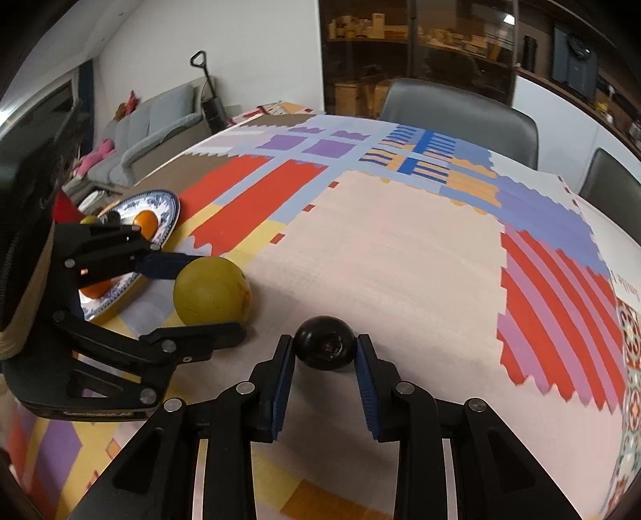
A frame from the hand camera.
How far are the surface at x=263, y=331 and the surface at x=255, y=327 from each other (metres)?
0.006 m
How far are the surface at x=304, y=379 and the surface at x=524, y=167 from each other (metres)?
0.514 m
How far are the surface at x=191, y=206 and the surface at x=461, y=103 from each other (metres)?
0.538 m
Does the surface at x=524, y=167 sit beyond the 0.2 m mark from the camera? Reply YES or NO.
YES
